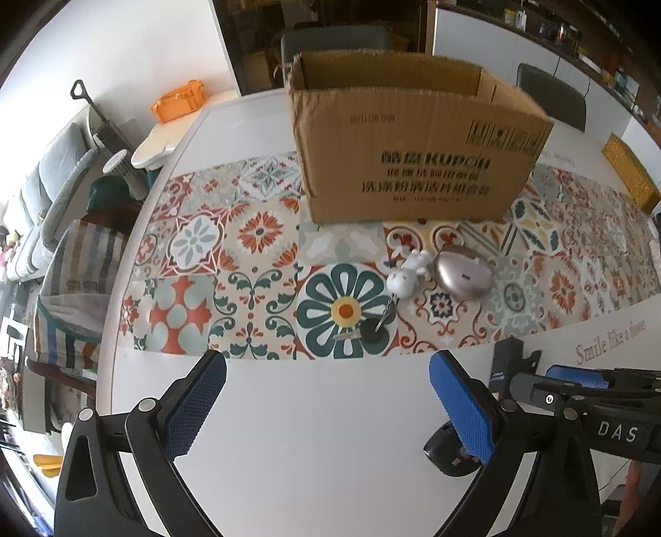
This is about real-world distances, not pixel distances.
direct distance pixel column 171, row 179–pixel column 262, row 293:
30.4 centimetres
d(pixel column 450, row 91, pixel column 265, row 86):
111.0 centimetres
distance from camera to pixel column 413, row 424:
18.3 centimetres
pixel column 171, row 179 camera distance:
35.7 centimetres
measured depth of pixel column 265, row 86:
94.5 centimetres
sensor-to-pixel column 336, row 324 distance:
22.7 centimetres
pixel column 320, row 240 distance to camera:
26.8 centimetres
